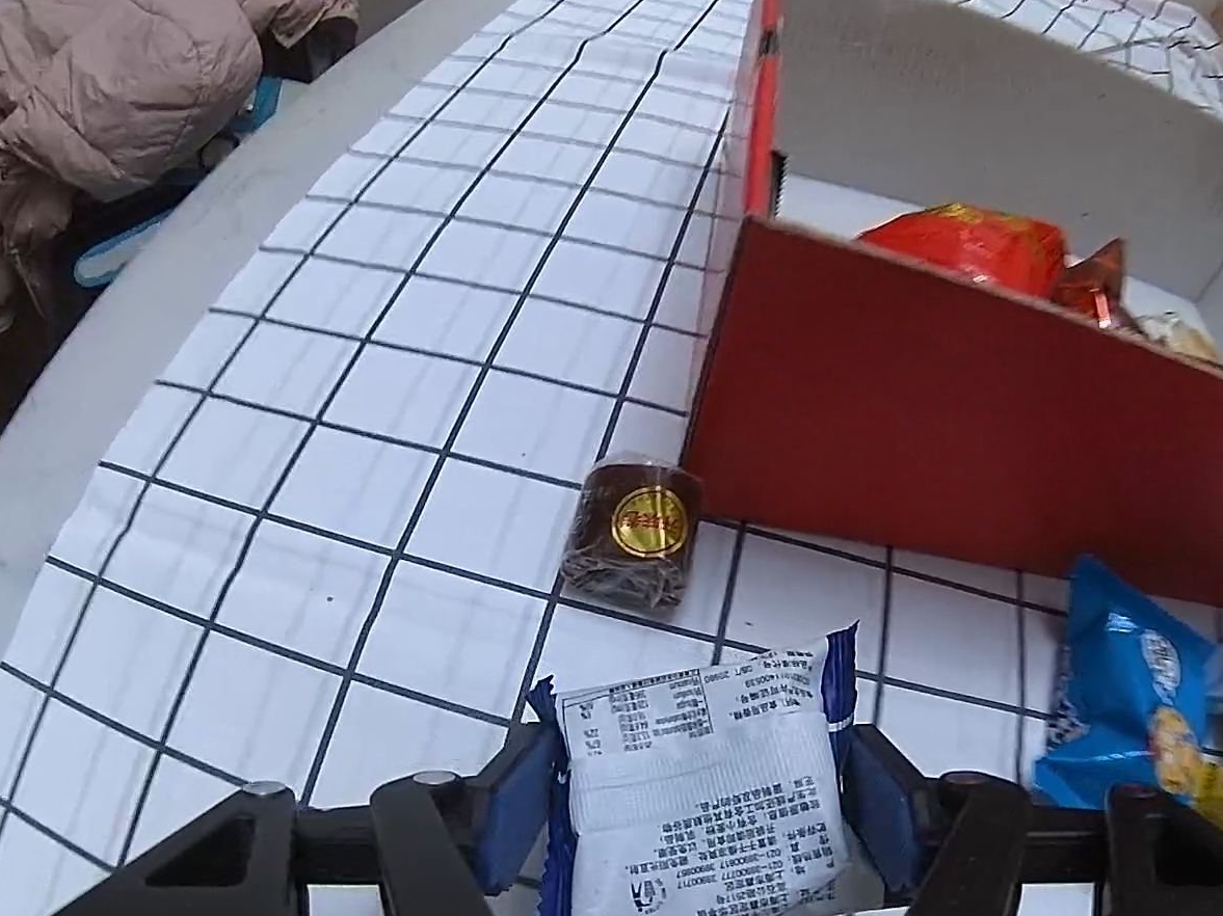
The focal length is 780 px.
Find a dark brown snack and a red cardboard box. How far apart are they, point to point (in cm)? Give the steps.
Dark brown snack: pixel (631, 543), depth ≈ 19.6 cm
Red cardboard box: pixel (878, 398), depth ≈ 17.7 cm
Offset across the image ≈ 6.8 cm
Depth offset = 19.6 − 17.7 = 1.9 cm
Total distance = √(offset across the image² + depth offset²) = √(6.8² + 1.9²) = 7.1 cm
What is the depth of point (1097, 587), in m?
0.212
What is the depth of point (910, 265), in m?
0.142
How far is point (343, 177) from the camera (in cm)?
29.3
